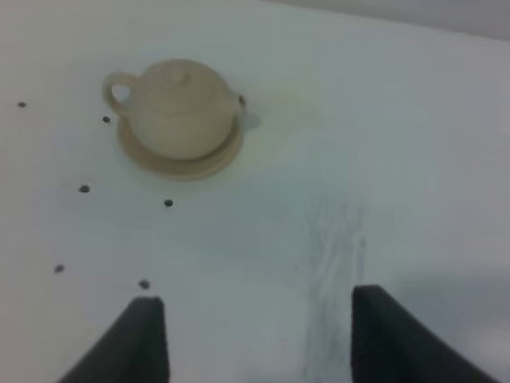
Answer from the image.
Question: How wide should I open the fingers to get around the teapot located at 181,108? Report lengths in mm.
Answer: approximately 85 millimeters

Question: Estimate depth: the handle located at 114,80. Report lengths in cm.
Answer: approximately 45.6 centimeters

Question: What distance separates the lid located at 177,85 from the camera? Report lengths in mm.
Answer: approximately 444 millimeters

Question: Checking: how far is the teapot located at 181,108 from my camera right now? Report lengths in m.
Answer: approximately 0.441 meters

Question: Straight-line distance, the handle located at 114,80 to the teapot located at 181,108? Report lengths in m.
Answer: approximately 0.063 meters

